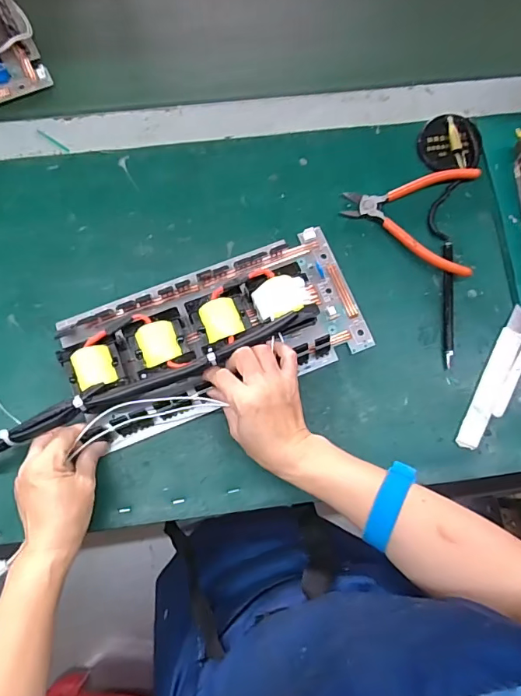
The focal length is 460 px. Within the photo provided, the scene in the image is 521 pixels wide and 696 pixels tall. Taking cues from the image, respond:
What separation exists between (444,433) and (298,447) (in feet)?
0.523

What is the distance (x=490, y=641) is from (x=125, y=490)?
0.318 m

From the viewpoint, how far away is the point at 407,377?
1.508ft

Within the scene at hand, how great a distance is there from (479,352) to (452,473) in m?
0.125

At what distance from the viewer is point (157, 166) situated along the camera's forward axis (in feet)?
1.631

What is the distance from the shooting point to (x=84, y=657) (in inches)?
41.36

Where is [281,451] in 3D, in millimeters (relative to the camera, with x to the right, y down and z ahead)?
(18, 85, 380)

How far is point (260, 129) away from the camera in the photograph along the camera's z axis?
1.669 feet

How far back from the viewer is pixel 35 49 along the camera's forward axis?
0.531 meters

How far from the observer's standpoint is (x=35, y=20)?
0.542 m

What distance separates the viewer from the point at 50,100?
519 millimetres

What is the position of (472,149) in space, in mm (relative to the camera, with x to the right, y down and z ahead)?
(231, -216, 501)

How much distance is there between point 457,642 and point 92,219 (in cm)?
46.5

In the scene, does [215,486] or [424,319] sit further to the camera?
[424,319]

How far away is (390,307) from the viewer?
471 millimetres

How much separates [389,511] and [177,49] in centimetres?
55.3

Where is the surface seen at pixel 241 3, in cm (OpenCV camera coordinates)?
(-2.3, -41.4, 55.3)

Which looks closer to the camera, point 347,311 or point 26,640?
point 26,640

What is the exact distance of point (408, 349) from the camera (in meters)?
0.466

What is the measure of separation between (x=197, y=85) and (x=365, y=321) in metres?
0.347

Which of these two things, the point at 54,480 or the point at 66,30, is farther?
the point at 66,30

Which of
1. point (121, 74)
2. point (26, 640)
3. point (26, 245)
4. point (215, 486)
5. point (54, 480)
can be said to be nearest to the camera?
point (26, 640)

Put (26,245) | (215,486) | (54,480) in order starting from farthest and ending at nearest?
(26,245), (215,486), (54,480)
